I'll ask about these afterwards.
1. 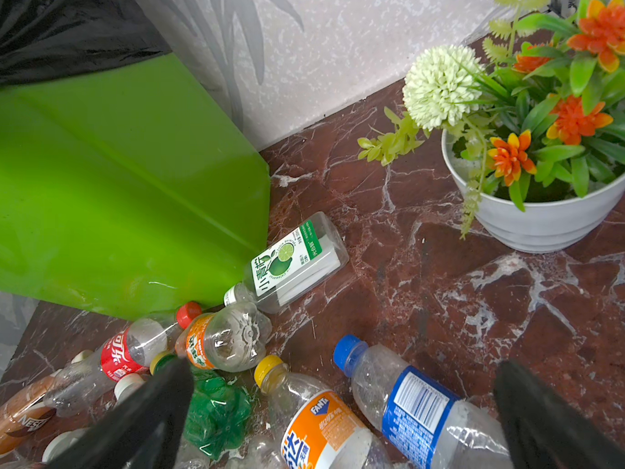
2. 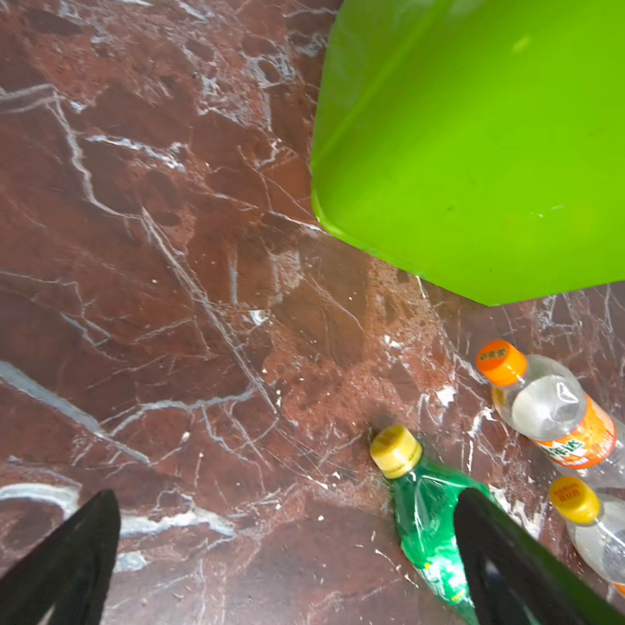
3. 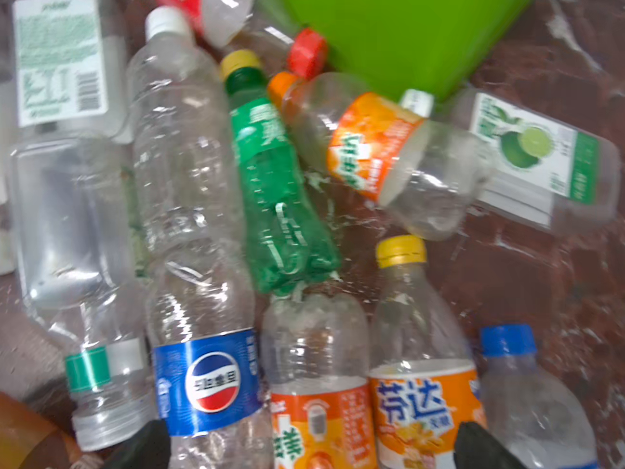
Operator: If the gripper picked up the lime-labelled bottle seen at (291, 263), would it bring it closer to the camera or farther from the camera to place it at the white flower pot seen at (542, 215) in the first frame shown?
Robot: Closer.
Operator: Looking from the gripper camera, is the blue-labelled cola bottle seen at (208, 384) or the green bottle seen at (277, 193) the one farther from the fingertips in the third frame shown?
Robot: The green bottle.
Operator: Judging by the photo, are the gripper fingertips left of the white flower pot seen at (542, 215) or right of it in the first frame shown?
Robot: Left.
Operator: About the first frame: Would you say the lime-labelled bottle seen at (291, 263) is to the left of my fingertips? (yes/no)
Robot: Yes.
